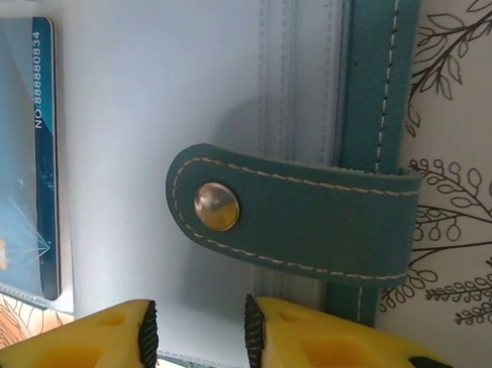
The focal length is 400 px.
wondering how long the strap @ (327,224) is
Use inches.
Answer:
1.8 in
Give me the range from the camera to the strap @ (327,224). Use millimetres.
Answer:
72 mm
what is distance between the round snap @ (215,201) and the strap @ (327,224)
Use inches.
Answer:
0.8 in
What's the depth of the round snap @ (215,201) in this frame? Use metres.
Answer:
0.078 m
